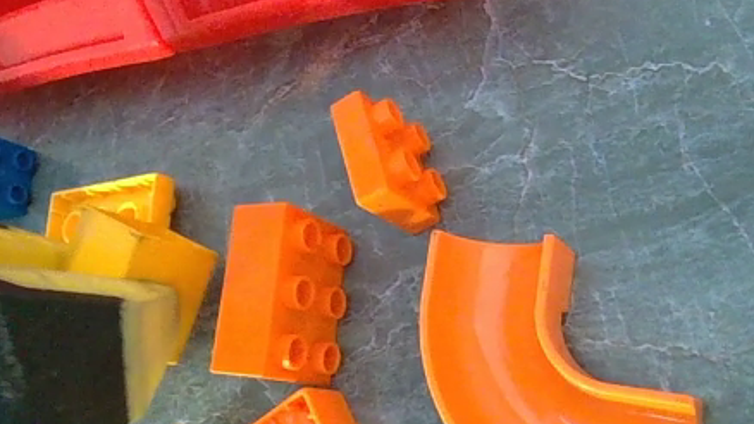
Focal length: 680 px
Input: Can I get the width of the orange brick, in centimeters? Digits only.
Output: 4
Input: How far is the orange brick from where the picture was taken, in centimeters? Digits only.
Output: 18
